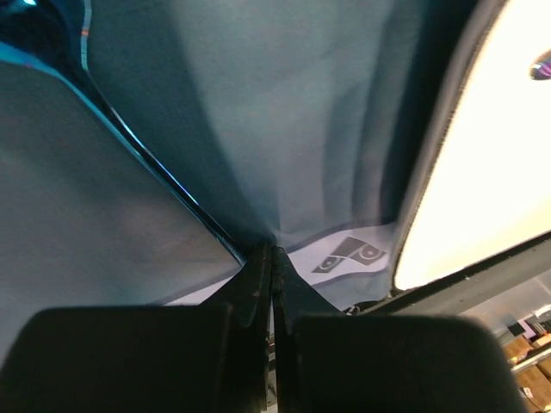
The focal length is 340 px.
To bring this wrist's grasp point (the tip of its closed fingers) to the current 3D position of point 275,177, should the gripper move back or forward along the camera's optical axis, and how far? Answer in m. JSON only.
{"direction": "back", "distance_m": 0.029}

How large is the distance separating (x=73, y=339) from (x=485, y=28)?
91 mm

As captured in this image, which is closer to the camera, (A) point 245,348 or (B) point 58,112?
(A) point 245,348

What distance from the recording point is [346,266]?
19.0cm

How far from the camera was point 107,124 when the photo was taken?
0.08 meters

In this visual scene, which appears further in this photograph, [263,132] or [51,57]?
[263,132]

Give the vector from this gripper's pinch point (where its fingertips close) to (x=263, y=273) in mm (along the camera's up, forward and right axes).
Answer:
(-1, -42, -2)

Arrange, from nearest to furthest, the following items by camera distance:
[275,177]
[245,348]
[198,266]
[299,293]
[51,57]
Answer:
[245,348] < [51,57] < [299,293] < [275,177] < [198,266]

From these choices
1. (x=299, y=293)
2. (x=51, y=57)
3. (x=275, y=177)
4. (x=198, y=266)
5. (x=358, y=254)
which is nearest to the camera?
(x=51, y=57)

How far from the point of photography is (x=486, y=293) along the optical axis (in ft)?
1.31

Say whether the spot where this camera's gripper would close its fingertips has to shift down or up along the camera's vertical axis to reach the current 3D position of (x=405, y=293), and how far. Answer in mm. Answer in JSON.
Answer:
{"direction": "down", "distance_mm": 55}

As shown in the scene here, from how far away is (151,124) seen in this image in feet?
0.29

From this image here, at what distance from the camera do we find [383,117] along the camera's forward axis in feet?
0.38

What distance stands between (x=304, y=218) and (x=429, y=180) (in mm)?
55

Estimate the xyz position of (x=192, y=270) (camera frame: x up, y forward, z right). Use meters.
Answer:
(-0.026, 0.143, -0.036)

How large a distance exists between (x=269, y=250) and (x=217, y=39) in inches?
3.17

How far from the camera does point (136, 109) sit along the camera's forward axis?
0.276 feet

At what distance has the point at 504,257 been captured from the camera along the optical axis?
331mm

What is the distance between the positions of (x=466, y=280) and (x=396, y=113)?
0.908 ft

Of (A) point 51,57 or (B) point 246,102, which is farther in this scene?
(B) point 246,102

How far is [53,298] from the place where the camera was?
12.4 centimetres

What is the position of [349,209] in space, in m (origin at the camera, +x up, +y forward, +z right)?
(0.000, 0.150, 0.033)

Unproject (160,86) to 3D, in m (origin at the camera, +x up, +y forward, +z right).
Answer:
(0.030, 0.082, -0.029)

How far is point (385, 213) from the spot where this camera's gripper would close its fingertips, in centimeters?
5.9

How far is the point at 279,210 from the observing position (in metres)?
0.13

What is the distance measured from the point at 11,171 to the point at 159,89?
0.04 m
